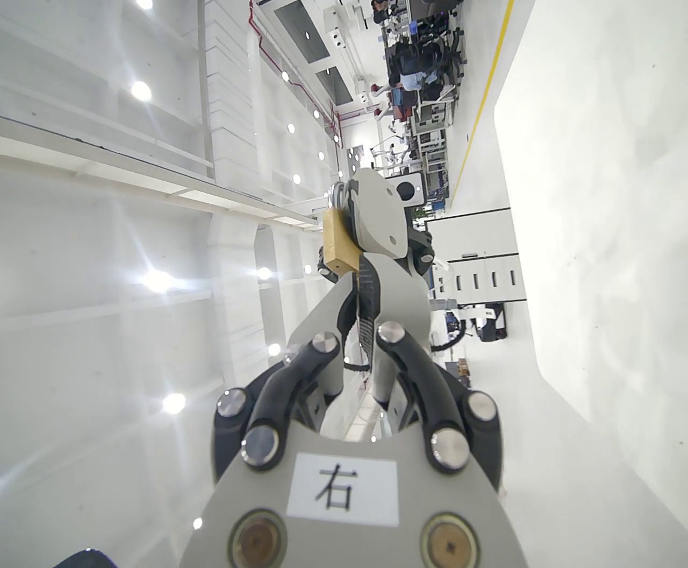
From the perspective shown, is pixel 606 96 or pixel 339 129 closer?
pixel 606 96

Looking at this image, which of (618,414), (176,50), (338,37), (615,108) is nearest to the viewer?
(615,108)

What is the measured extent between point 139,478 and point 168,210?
106.79 inches

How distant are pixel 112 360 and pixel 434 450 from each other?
3.05 m

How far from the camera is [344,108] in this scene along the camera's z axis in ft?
19.67

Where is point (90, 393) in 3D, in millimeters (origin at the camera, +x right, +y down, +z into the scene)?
(-2162, 1039, 1937)

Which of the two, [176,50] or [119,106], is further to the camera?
[176,50]

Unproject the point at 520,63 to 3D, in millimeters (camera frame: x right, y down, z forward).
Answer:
(278, -333, 383)

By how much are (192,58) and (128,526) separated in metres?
5.25

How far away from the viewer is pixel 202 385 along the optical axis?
9.387 feet

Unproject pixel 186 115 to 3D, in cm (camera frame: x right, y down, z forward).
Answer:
(-203.7, -197.7, 309.2)

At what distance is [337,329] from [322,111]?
670.8 centimetres

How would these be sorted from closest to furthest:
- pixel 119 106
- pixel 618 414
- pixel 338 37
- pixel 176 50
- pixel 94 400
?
pixel 618 414, pixel 94 400, pixel 119 106, pixel 176 50, pixel 338 37

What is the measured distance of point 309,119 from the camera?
528.7 cm

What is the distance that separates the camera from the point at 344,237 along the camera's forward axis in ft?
0.42

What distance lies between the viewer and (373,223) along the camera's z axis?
135 millimetres

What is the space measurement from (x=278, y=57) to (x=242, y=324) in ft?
15.82

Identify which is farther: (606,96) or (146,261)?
(146,261)

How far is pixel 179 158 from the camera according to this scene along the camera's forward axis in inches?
114.38

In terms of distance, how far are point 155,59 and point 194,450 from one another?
178.44 inches

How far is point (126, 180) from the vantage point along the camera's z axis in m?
2.24

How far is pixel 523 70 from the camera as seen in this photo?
37.8 cm

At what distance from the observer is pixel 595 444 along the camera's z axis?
136.8 centimetres
